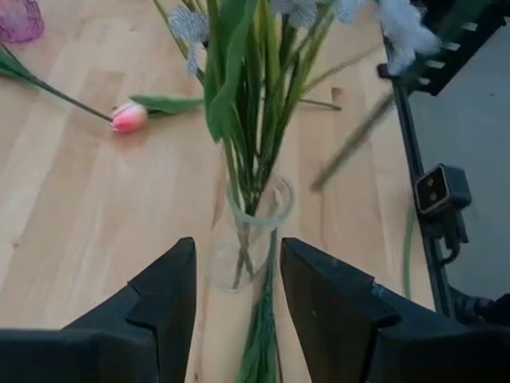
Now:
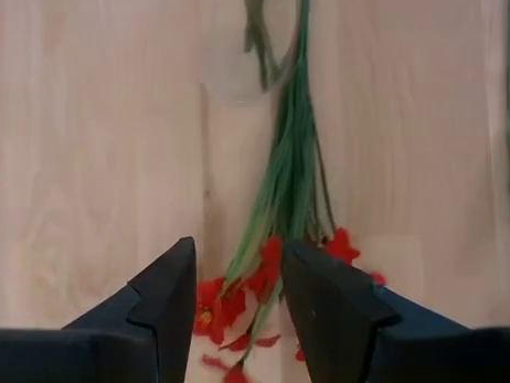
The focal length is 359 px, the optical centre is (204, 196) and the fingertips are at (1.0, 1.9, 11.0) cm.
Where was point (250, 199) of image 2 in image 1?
[232, 374]
